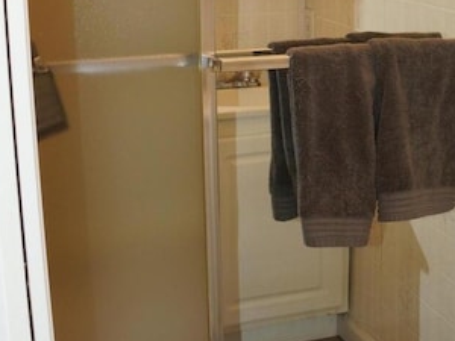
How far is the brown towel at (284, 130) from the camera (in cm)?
198.2
